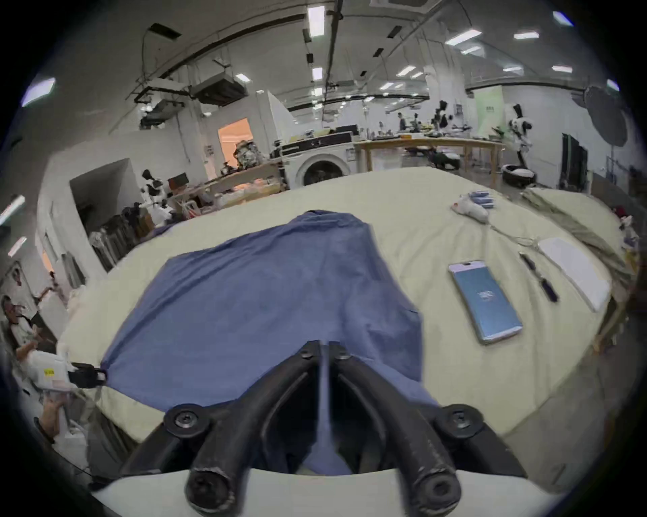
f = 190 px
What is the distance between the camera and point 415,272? 11.8in
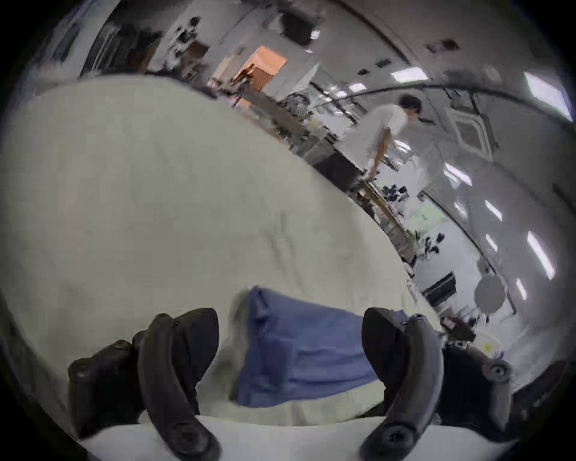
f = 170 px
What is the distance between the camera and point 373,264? 25.8in
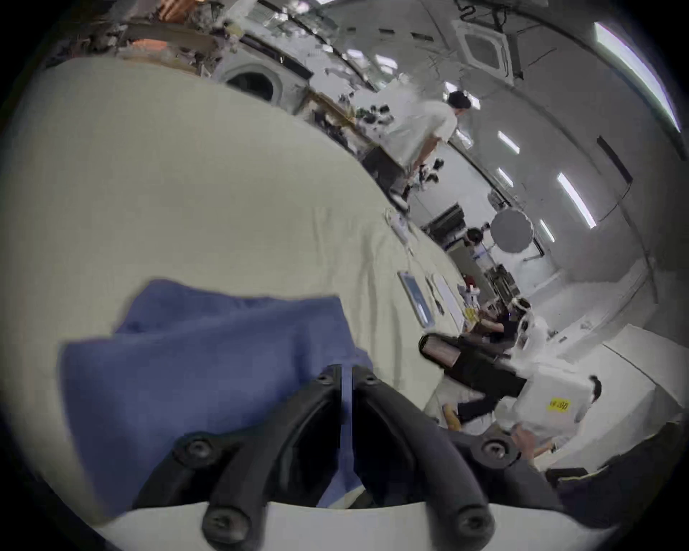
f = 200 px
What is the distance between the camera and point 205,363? 4.6in
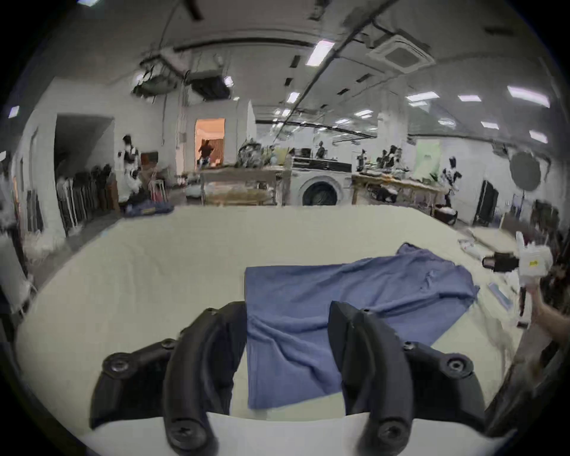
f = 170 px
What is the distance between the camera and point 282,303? 12.6in
